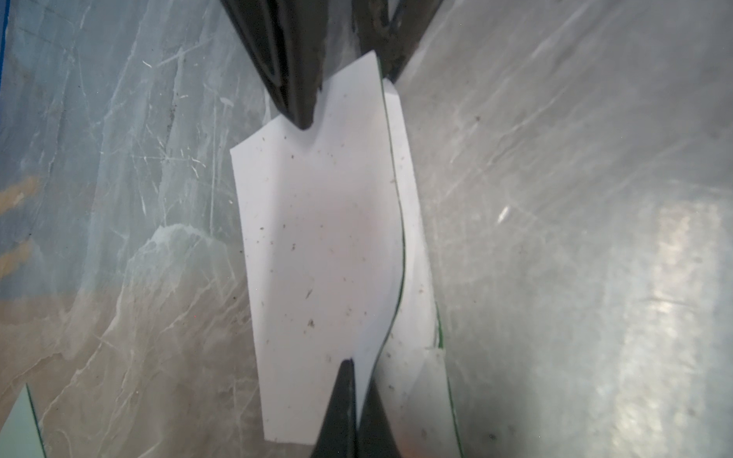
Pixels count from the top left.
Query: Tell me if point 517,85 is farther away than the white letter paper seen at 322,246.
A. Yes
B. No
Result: B
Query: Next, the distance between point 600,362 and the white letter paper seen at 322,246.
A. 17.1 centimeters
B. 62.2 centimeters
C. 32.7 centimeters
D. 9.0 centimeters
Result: D
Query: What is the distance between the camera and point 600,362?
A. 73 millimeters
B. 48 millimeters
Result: A
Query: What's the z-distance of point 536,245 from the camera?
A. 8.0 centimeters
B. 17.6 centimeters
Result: A
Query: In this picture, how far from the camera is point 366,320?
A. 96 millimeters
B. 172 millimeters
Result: A
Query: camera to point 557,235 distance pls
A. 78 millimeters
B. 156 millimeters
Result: A
